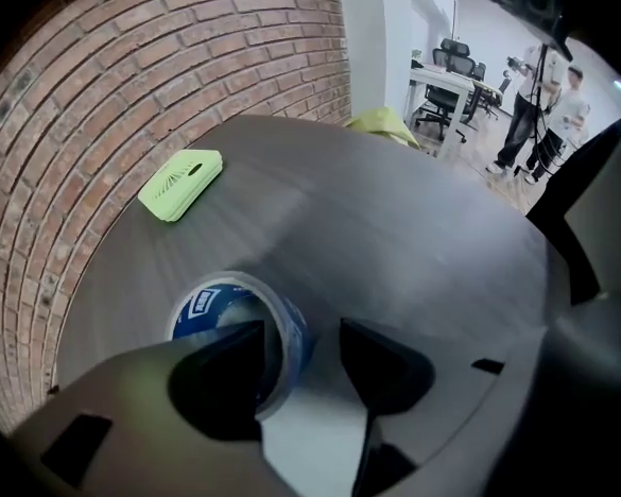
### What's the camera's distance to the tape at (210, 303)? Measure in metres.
0.107

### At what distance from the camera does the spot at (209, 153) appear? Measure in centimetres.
20.4

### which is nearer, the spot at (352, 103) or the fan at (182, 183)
fan at (182, 183)

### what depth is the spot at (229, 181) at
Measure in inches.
8.2

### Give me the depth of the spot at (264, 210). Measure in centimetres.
17.0

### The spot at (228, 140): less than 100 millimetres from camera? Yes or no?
No

